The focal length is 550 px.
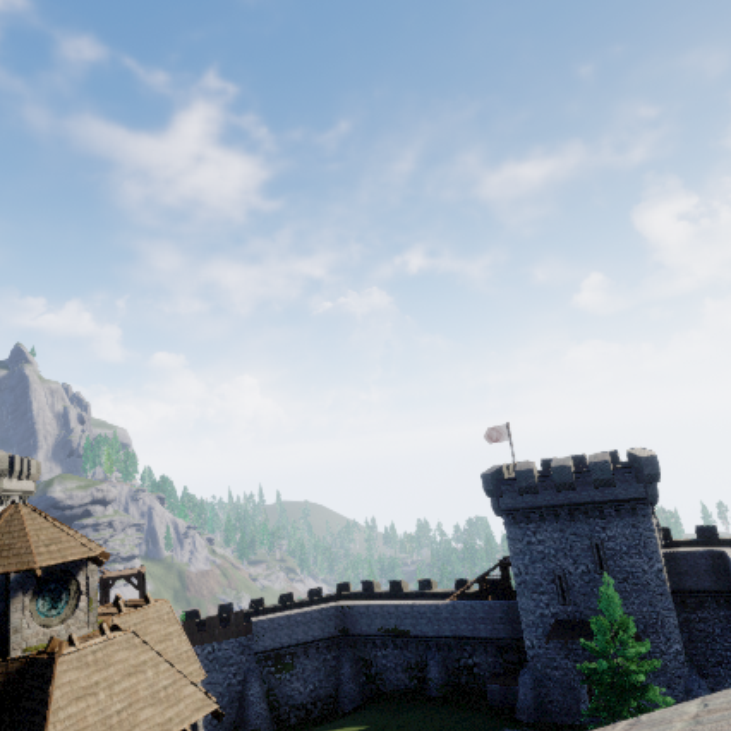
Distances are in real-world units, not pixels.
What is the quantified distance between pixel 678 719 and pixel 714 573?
44121 millimetres

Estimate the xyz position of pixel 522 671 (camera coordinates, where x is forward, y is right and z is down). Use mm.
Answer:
(40019, 11219, 22121)

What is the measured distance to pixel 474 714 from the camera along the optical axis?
132 ft

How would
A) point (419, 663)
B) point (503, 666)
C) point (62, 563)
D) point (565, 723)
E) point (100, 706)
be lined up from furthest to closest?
point (419, 663) → point (503, 666) → point (565, 723) → point (62, 563) → point (100, 706)

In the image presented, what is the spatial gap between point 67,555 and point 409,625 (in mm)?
34119

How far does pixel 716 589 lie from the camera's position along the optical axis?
37.3 m

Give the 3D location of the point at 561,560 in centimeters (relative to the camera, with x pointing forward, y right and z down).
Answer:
(3949, 1385, 1389)

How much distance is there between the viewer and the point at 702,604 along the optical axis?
37906 mm

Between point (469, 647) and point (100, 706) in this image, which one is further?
point (469, 647)

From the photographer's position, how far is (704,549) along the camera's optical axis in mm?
37928

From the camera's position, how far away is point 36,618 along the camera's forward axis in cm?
1928

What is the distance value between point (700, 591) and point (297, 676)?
32601 mm

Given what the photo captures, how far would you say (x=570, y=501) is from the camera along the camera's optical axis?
129 ft

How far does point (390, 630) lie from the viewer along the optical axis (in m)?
47.7

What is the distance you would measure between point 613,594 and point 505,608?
14.7 metres

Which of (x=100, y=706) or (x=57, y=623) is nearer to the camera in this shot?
(x=100, y=706)

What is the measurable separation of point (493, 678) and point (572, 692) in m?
6.61

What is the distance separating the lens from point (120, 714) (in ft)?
57.6

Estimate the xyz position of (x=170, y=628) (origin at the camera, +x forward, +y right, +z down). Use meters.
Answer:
(24.23, -8.72, 11.80)

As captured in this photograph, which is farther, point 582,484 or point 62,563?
point 582,484

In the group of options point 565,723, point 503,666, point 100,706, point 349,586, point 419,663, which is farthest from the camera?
point 349,586

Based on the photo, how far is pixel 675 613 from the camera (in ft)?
120

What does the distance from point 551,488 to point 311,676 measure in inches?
1077
